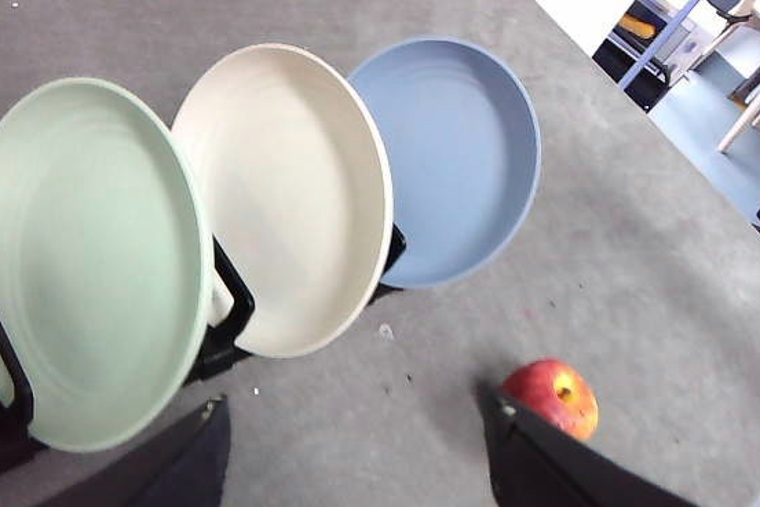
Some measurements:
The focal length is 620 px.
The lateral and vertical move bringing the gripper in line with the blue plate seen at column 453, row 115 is 7.7 cm right and 2.5 cm up.
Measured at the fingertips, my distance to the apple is 37.3 cm.
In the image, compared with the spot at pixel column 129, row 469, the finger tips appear higher.
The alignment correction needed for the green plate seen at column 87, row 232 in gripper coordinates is 16.0 cm left and 2.8 cm down.
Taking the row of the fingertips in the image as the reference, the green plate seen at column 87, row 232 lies above it.
